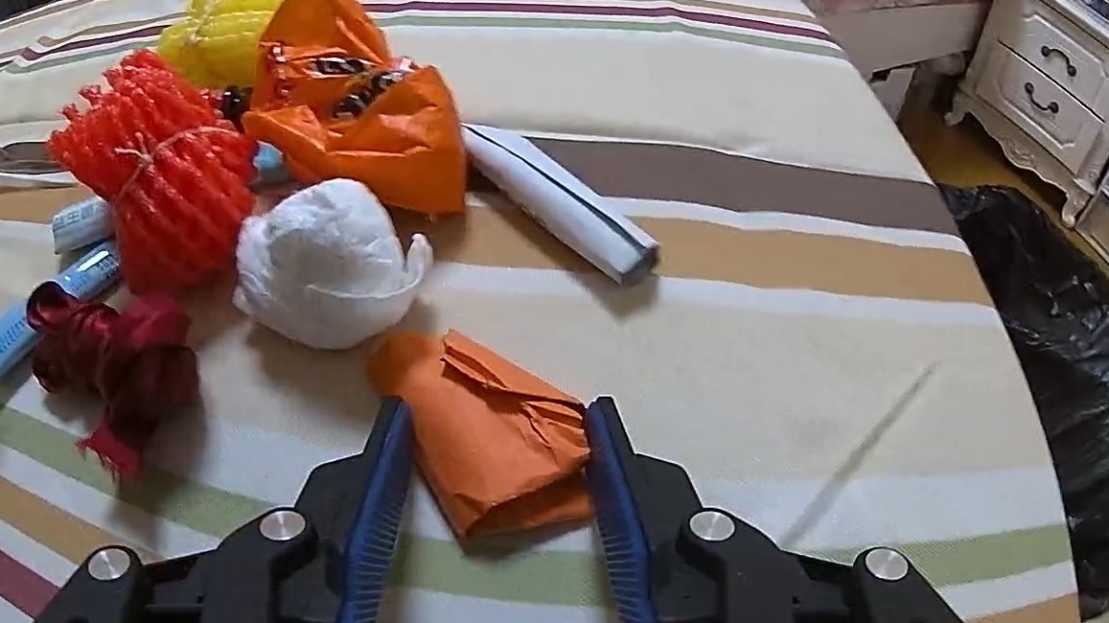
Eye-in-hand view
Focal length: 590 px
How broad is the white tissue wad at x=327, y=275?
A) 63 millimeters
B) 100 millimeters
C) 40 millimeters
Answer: C
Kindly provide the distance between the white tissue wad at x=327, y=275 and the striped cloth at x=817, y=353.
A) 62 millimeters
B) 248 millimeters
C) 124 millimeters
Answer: C
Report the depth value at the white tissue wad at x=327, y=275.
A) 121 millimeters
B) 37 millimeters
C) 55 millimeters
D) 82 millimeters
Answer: A
